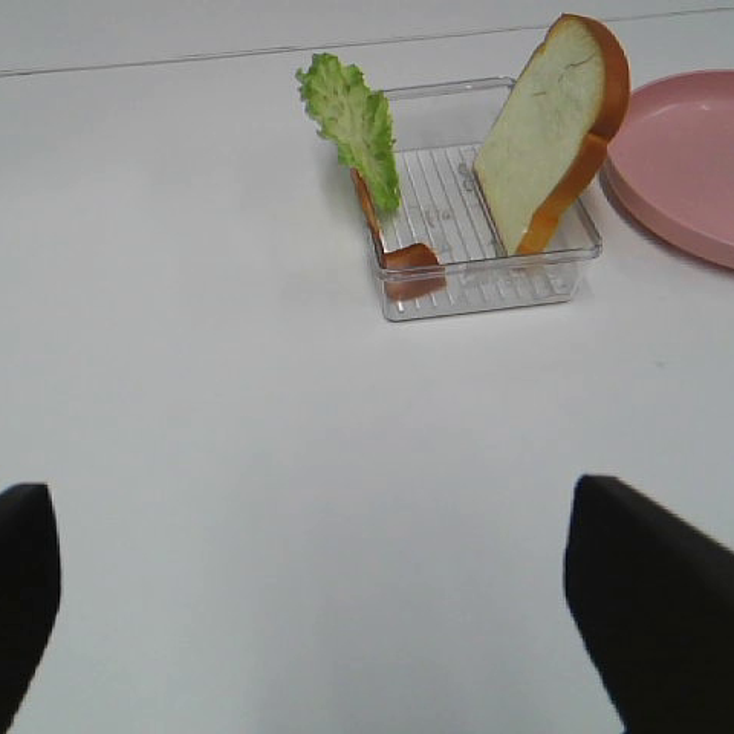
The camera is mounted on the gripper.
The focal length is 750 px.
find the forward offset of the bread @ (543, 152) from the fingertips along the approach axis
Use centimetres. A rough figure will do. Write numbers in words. Thirty-eight centimetres
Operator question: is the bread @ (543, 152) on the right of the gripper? Yes
